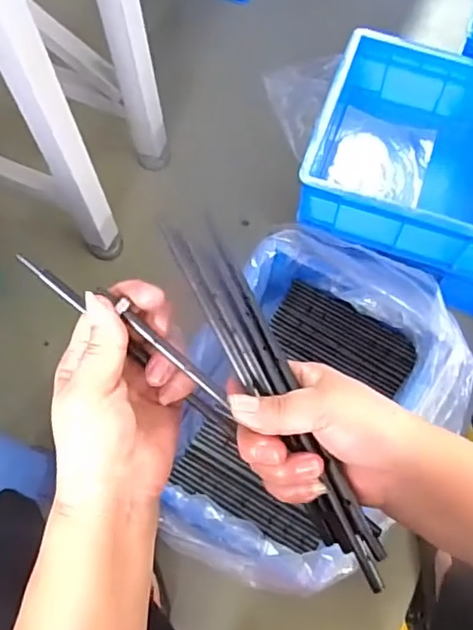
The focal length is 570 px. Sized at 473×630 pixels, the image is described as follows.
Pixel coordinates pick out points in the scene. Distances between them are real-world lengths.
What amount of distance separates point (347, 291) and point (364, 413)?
52.3 centimetres

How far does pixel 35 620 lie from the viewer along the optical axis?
0.988 feet

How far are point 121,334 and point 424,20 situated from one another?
3.843 feet

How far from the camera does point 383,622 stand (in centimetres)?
73.1

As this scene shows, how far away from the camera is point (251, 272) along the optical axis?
849 mm

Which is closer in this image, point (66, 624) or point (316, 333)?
point (66, 624)

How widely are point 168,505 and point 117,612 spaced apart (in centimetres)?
41.9

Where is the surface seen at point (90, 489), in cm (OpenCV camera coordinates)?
(-8.1, 9.8, 31.1)

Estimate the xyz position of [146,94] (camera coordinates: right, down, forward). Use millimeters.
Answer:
(-139, -339, 934)

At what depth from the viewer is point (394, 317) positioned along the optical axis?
792mm

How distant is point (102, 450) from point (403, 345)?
2.008 ft

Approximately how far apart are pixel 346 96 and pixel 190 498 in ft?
2.308

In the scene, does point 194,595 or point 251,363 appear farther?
point 194,595

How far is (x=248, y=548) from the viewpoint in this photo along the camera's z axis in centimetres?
68.9

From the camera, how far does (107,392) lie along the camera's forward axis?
1.022 ft

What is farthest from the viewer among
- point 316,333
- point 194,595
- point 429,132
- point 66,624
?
point 429,132

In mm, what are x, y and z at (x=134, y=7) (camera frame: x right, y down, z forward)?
(-135, -405, 814)

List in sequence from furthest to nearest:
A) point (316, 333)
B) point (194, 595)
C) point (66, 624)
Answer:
point (316, 333) > point (194, 595) > point (66, 624)

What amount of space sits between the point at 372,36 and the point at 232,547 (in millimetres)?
777

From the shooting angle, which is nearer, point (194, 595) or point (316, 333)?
point (194, 595)

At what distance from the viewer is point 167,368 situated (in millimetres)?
341

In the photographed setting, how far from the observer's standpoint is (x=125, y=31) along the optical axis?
826 mm

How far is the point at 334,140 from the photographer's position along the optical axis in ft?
3.119
